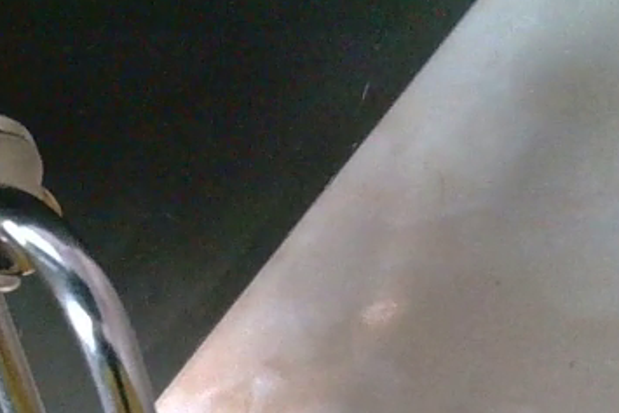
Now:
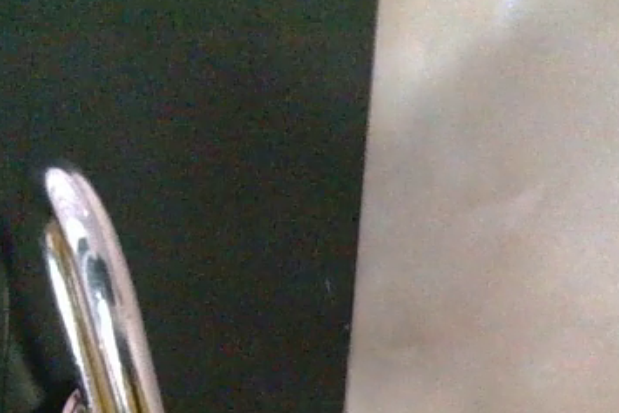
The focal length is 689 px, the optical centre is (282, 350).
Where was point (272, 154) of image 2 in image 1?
out of view
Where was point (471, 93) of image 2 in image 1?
out of view
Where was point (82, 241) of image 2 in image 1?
moved
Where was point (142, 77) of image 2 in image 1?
out of view
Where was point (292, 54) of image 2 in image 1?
out of view
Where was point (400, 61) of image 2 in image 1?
out of view
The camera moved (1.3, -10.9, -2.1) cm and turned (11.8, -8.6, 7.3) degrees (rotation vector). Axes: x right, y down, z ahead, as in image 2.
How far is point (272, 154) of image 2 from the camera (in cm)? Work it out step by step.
In image 1: out of view, so can't triangulate
Depth by eye ≈ 11.3 cm
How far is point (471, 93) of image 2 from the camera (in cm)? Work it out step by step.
In image 1: out of view, so can't triangulate
Depth by eye ≈ 12.0 cm
